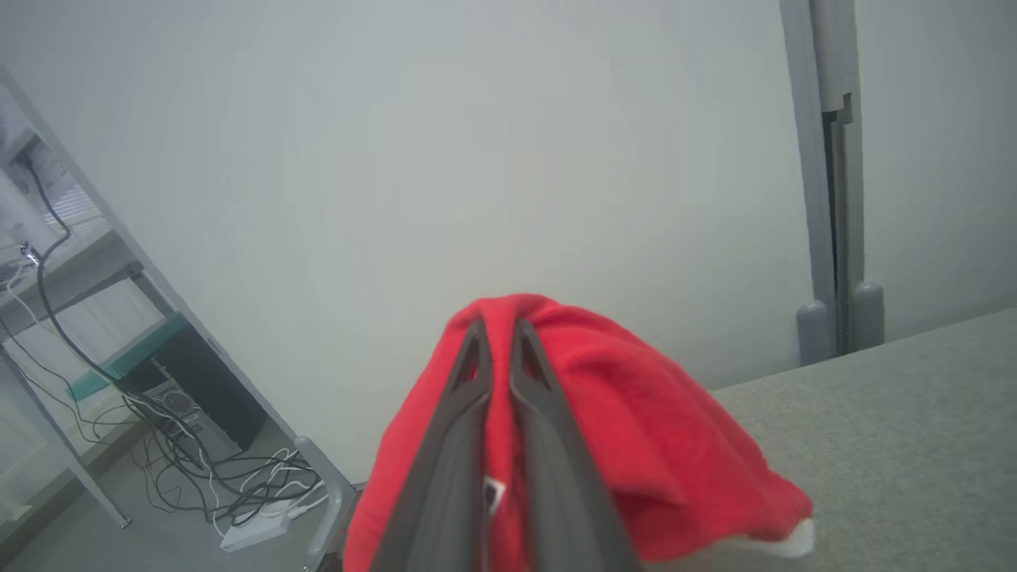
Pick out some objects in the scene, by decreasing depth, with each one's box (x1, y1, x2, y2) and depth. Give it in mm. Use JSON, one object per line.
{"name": "black computer tower", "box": [118, 324, 267, 461], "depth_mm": 1315}
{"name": "white power strip", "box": [221, 500, 292, 552], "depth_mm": 988}
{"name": "white partition panel", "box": [0, 0, 812, 481], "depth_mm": 548}

